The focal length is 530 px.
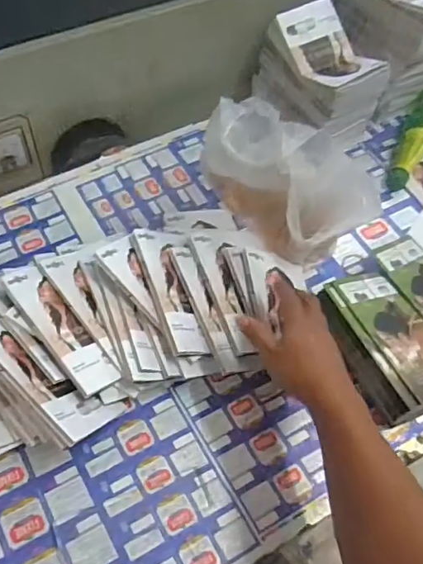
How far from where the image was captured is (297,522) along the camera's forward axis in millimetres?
562

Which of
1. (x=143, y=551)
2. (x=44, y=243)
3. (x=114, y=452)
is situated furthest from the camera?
(x=44, y=243)

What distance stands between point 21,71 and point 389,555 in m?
0.722

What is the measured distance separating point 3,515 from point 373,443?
387 mm

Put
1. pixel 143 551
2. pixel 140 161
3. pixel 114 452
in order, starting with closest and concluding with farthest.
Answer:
pixel 143 551 < pixel 114 452 < pixel 140 161

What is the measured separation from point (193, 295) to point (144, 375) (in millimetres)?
122

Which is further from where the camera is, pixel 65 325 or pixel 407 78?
pixel 407 78

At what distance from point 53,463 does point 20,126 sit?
492mm

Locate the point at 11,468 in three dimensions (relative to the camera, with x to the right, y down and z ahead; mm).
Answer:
(-223, 209, 564)

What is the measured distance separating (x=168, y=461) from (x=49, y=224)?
383 millimetres

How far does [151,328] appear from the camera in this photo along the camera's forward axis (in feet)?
2.033

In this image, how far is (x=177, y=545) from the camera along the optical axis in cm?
53.3

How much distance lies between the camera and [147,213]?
2.571ft

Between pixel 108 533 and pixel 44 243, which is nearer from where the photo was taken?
pixel 108 533

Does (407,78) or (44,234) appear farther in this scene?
(407,78)

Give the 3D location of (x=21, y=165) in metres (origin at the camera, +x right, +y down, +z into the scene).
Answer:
(-0.295, -0.175, 0.824)

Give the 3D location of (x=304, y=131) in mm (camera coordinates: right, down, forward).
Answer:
(99, -160, 599)

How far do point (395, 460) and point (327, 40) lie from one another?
2.234ft

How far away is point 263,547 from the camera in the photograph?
544mm

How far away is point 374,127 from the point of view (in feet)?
3.063

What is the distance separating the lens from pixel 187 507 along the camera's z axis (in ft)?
1.817

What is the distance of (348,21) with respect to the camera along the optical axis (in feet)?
3.029

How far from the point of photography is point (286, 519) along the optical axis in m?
0.561
